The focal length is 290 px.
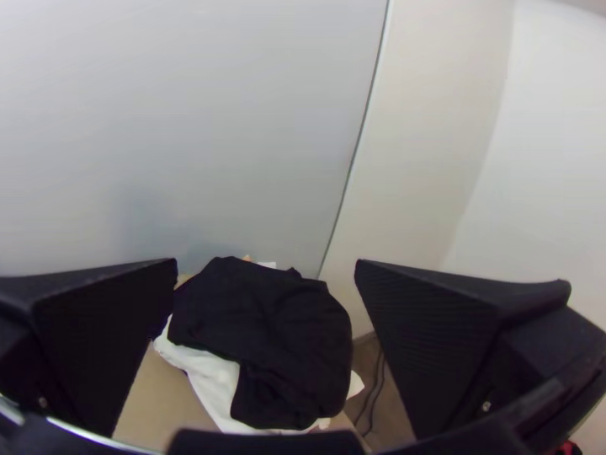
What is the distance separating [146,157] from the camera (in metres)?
0.471

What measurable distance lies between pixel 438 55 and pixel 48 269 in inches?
48.36

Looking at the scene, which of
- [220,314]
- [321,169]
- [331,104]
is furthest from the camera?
[321,169]

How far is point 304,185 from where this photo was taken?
714 millimetres

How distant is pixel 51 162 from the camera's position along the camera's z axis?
1.194 feet

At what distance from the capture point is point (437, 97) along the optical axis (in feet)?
2.711

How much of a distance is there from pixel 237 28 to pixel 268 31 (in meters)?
0.066

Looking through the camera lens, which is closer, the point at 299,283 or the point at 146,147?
the point at 299,283

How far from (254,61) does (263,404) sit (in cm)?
55.8

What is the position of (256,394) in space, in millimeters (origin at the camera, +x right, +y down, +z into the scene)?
(-46, 192, 287)

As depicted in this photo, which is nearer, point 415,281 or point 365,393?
point 415,281

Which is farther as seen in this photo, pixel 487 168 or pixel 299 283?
pixel 487 168

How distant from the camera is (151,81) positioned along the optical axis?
401mm

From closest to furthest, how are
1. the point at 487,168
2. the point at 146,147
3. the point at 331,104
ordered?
the point at 146,147
the point at 331,104
the point at 487,168

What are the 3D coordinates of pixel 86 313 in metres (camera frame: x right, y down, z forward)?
(-0.049, 0.022, 0.051)

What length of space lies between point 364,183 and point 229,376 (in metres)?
0.656

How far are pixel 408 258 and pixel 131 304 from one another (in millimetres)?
1320

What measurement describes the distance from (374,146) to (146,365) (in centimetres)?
74.3

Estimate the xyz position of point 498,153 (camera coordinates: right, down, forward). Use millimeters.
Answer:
(1016, -333, 1197)

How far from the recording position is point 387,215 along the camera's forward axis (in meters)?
0.983

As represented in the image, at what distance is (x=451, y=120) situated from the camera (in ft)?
3.082

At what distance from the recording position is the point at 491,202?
1282 millimetres

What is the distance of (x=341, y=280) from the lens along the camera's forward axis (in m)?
1.037
